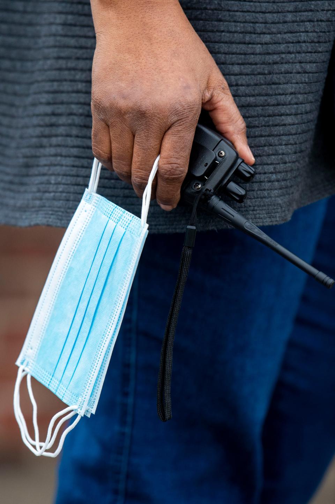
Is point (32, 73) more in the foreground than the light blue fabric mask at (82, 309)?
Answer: No.
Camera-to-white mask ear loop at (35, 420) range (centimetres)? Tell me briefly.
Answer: That's 73.5 cm.
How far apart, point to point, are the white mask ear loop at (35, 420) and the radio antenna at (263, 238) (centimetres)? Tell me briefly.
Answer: Around 26.8 cm, point to point.
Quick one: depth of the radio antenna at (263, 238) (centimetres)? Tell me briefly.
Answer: The depth is 69.0 cm.
